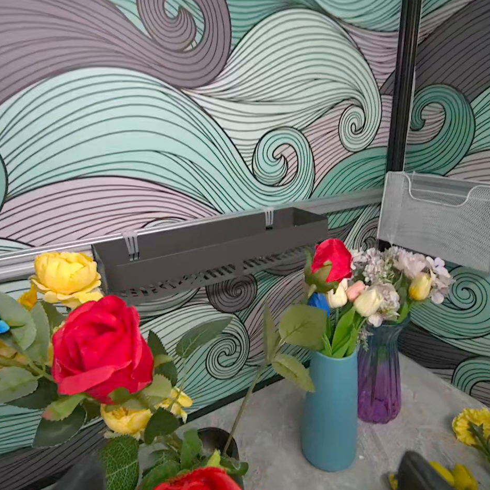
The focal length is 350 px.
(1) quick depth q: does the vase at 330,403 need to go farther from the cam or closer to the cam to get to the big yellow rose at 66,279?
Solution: closer
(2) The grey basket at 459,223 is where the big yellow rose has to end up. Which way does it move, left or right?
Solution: right
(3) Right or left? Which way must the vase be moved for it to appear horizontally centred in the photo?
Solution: left
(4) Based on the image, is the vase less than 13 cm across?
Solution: yep
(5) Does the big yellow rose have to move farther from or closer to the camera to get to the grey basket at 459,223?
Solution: farther
